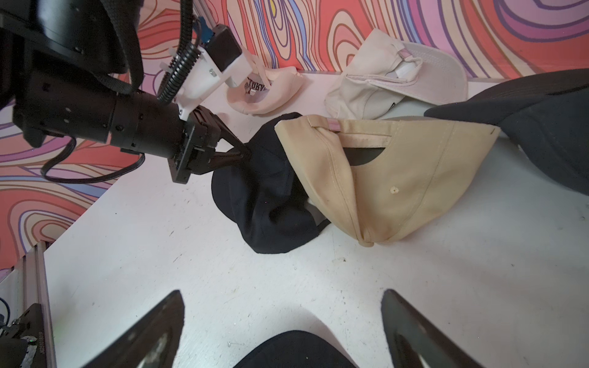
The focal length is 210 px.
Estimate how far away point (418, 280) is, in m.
0.219
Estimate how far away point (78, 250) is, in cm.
45.6
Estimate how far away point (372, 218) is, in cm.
24.2
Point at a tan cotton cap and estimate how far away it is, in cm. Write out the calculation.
Location: (379, 198)
Edge pixels: (385, 242), (387, 120)
Apparent size = sqrt((387 - 385)^2 + (242 - 120)^2) = 122 px
Physical size: about 14.1 cm
Distance from the camera = focal length * physical size / apparent size = 210 * 14.1 / 122 = 24.3 cm
